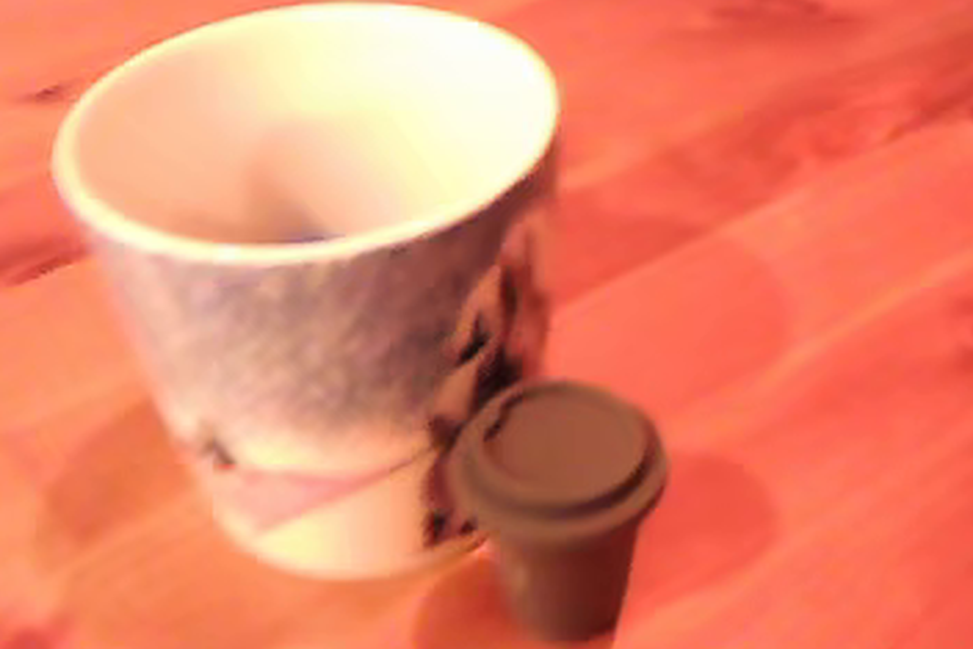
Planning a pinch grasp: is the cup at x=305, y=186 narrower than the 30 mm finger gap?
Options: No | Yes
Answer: No
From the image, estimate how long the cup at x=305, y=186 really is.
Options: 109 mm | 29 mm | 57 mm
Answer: 109 mm
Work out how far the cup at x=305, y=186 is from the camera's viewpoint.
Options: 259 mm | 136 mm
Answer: 259 mm
